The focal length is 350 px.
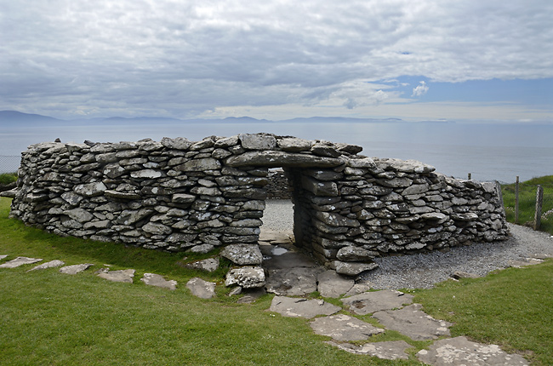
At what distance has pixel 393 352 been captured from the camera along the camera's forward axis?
21.4 ft

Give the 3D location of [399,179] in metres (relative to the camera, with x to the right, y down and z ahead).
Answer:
(4.68, -0.15, 13.14)

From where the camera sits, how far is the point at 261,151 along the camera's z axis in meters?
12.1

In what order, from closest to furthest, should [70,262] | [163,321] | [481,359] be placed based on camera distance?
[481,359] < [163,321] < [70,262]

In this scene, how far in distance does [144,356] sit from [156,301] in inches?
102

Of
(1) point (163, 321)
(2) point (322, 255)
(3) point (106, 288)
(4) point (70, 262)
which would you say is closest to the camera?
(1) point (163, 321)

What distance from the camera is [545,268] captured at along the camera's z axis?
10781 millimetres

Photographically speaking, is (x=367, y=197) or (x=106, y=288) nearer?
(x=106, y=288)

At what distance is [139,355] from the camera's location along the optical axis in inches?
243

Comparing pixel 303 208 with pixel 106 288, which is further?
pixel 303 208

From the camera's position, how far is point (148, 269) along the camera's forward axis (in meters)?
11.2

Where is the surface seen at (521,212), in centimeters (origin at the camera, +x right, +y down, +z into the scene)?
(1416, 169, 1991)

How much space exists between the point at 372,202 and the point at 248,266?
518cm

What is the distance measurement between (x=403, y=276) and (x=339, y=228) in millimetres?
2672

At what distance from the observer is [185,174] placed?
1212cm

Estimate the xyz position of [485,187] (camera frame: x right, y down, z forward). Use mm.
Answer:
(9055, 203, 14961)

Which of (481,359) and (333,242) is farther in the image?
(333,242)

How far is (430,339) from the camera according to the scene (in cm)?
723

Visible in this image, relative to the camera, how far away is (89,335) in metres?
6.71

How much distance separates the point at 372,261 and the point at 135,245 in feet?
27.6

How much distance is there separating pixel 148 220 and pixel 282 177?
1690 cm

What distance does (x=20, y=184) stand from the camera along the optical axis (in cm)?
1524

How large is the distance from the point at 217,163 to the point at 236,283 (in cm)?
413
